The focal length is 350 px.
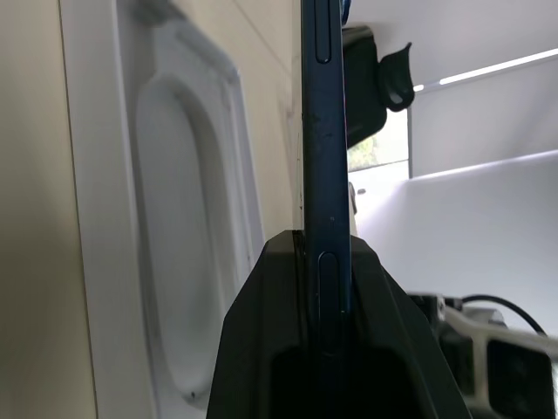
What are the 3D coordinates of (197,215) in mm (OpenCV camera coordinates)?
(-41, 2, 175)

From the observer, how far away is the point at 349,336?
0.062 metres

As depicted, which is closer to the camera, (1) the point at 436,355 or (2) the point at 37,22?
(1) the point at 436,355

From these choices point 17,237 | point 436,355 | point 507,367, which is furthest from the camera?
point 507,367

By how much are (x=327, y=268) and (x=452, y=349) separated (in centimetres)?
17.8

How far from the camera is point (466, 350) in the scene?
0.194 meters

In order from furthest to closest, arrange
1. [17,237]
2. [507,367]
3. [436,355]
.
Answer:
[507,367]
[17,237]
[436,355]

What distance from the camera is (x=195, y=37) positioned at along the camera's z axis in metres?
0.199

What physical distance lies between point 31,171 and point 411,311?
0.343ft

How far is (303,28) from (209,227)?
0.417ft

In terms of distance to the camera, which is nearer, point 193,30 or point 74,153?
point 74,153

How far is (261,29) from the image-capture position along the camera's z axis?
0.344 meters

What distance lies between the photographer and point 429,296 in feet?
0.737

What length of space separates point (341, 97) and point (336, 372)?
0.053 meters

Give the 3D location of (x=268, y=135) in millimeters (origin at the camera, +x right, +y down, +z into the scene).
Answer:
(-10, -68, 307)

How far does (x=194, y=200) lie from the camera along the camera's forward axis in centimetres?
17.5

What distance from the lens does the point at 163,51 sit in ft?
0.555

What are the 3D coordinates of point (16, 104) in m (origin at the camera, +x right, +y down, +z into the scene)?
(-0.074, -0.030, 0.095)

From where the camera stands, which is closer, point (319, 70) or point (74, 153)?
point (319, 70)

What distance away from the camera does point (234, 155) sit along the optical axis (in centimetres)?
22.4

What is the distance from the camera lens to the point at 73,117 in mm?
112

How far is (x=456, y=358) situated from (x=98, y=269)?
0.637 ft

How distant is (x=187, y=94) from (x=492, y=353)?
220mm
